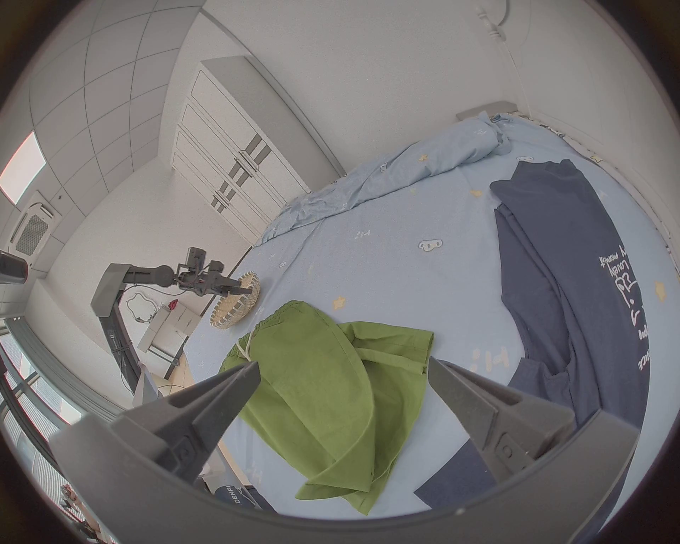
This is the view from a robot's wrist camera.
Operator: Estimate, in the real 3D scene, the distance from the spot at pixel (400, 361) to the spot at pixel (407, 326). Answer in cm.
Robot: 7.7
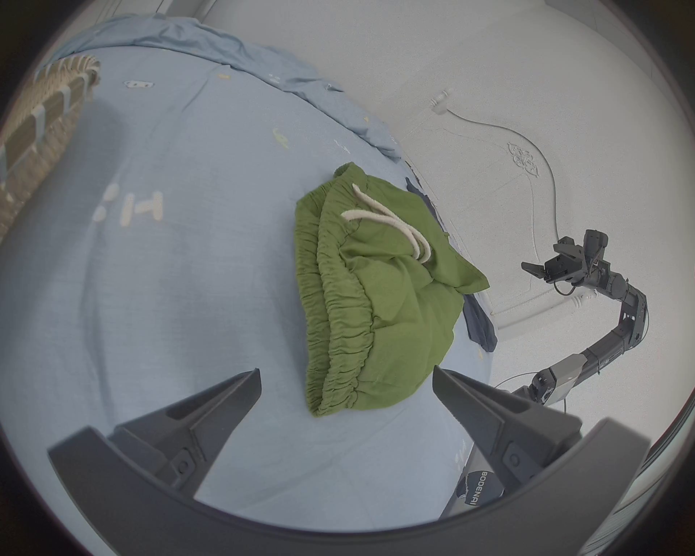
Operator: Estimate, in the real 3D scene, the distance from the spot at pixel (332, 412) to the spot at pixel (512, 230). Answer in cm.
Robot: 101.6
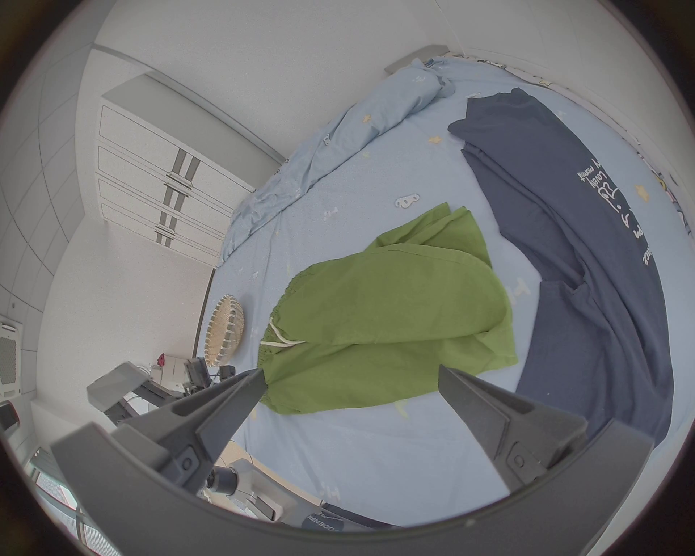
Operator: Estimate, in the real 3D scene, the distance from the spot at pixel (331, 219) to the spot at pixel (294, 409). Answer in cm.
Robot: 46.0
